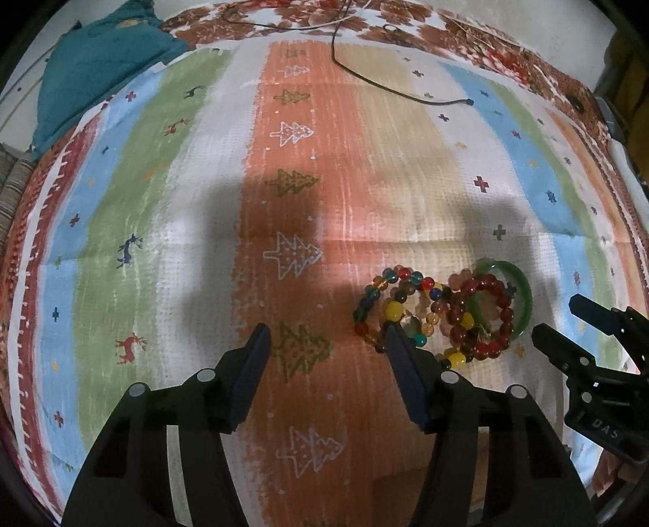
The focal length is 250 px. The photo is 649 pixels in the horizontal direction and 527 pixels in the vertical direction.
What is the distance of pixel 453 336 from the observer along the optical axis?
6.44 inches

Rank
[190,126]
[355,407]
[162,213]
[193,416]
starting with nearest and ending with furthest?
[193,416], [355,407], [162,213], [190,126]

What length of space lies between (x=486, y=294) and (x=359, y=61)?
14.43 inches

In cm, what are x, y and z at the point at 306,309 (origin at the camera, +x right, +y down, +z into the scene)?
(-1.5, 2.8, 16.4)

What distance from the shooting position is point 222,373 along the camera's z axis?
0.248 ft

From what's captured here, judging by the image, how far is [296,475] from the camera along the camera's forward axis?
0.389ft

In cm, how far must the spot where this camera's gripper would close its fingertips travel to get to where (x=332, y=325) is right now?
3.2

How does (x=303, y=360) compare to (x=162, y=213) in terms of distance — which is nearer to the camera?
(x=303, y=360)

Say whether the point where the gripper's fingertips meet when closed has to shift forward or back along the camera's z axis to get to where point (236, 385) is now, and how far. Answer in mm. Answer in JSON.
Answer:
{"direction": "back", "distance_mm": 59}

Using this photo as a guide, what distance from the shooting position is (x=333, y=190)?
19.8 centimetres

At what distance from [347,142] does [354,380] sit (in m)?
0.20

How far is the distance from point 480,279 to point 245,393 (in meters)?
0.19

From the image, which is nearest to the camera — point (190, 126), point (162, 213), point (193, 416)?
point (193, 416)

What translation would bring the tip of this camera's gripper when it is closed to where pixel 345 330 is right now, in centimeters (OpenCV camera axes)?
(1.1, 0.7, 3.1)

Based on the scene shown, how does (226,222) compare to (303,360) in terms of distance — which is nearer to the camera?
(303,360)

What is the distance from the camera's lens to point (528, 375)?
15.6cm

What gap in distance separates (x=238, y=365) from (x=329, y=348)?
0.09 m

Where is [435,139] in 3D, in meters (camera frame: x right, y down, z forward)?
(0.119, -0.143, 0.234)

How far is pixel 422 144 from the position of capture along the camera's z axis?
22.9 cm

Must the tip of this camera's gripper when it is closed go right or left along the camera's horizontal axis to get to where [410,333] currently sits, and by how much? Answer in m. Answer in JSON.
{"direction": "right", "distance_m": 0.058}

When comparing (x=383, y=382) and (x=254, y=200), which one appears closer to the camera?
(x=383, y=382)

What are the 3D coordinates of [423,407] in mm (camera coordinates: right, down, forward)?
(30, 44, 66)

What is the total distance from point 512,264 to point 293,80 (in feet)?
1.07

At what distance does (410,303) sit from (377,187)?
101mm

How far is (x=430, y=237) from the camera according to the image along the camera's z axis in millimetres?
192

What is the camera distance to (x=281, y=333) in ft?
0.51

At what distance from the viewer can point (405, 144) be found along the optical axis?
0.23 meters
